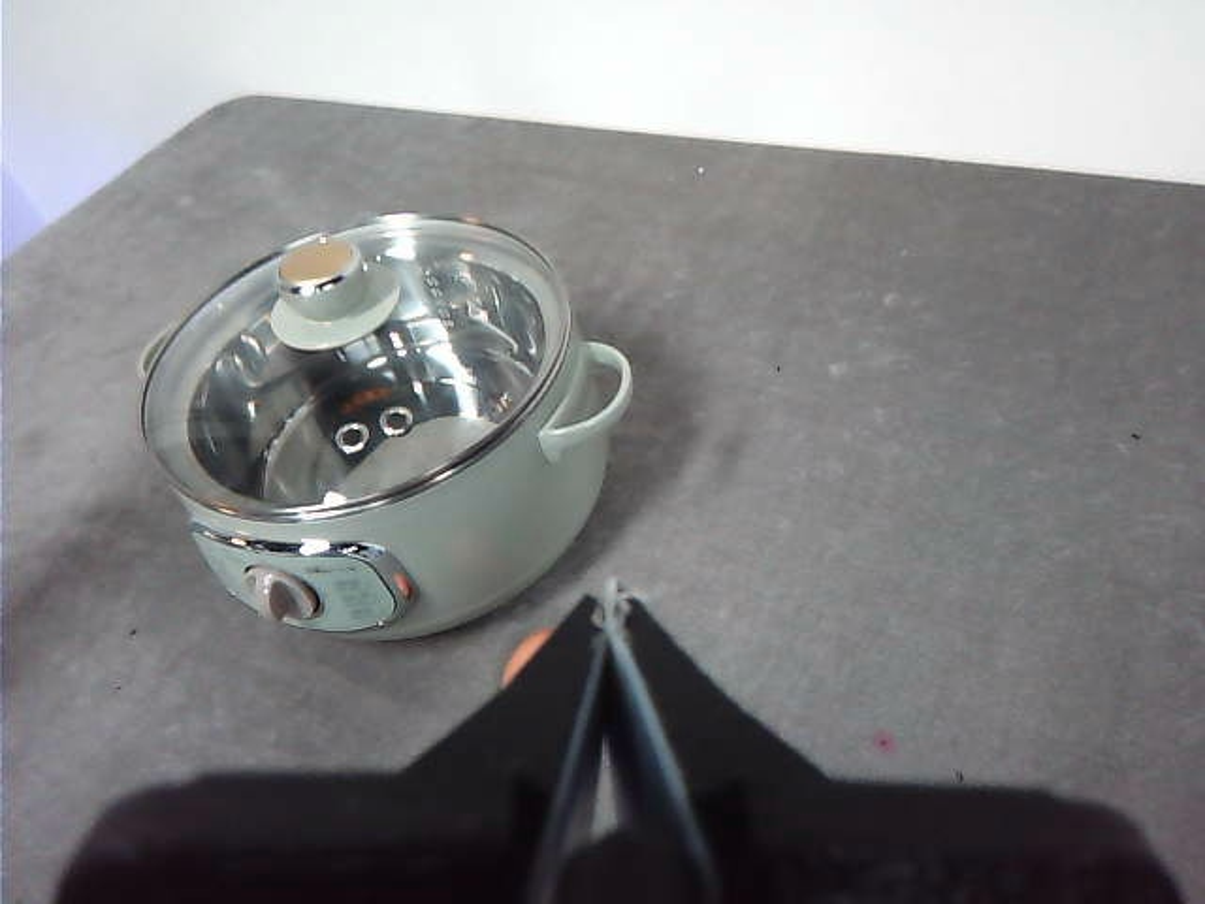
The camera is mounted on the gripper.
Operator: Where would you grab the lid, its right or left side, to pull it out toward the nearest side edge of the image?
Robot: left
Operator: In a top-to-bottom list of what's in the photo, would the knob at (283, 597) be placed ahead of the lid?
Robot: no
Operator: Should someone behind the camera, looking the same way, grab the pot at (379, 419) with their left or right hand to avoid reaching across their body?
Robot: left
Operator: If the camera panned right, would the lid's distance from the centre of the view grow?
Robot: yes
